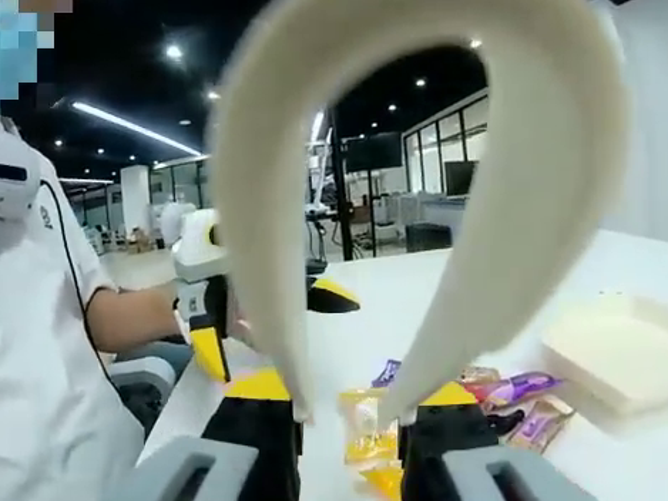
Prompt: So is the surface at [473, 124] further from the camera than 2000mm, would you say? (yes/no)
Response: Yes.

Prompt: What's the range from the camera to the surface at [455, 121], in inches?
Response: ~176.0in.

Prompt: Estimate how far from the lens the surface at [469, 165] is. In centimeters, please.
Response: ~265.4cm.

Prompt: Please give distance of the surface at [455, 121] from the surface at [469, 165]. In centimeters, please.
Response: ~238.1cm.

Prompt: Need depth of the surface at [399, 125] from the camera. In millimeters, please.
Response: ~4758mm.

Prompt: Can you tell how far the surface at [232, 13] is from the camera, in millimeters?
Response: ~2063mm.

